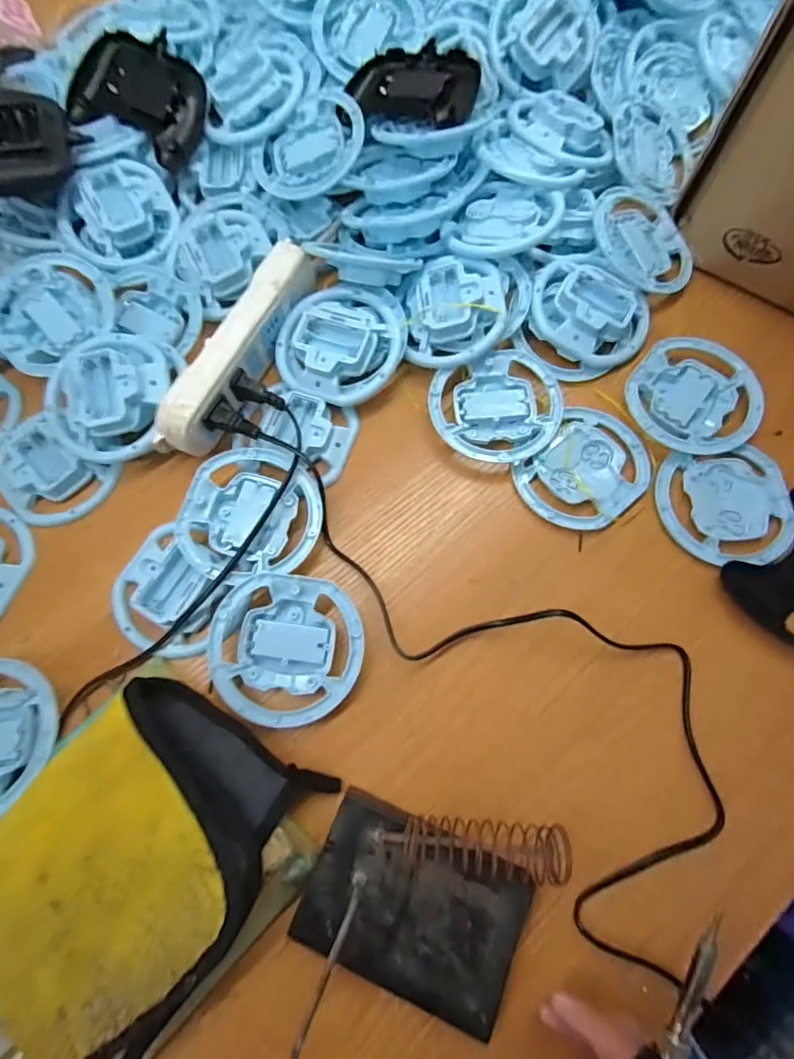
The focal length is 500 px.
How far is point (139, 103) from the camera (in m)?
0.460
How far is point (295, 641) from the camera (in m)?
0.343
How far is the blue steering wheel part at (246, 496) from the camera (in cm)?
38.4
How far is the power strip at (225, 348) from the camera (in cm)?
40.8
